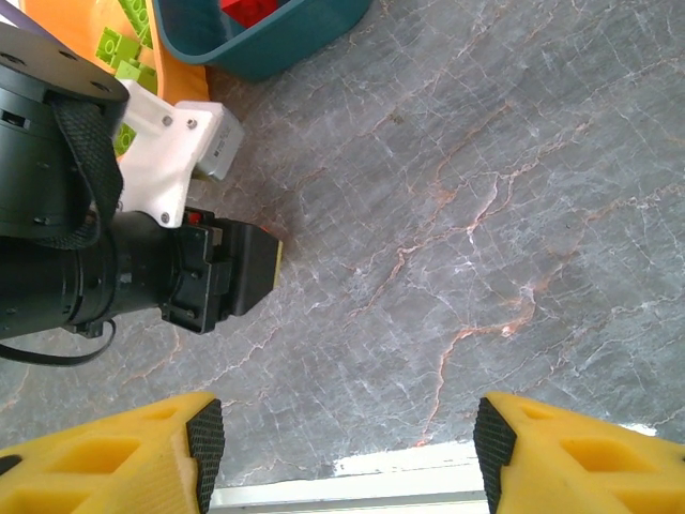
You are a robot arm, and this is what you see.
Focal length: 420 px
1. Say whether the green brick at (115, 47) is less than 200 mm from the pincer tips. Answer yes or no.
no
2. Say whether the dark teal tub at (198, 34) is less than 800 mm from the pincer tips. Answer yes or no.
yes
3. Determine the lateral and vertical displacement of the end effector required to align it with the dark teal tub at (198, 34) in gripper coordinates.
left: 120 mm, up: 85 mm
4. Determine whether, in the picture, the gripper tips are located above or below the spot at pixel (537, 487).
above
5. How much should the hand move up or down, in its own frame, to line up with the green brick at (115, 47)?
up: 76 mm
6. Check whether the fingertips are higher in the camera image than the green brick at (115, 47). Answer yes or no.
no
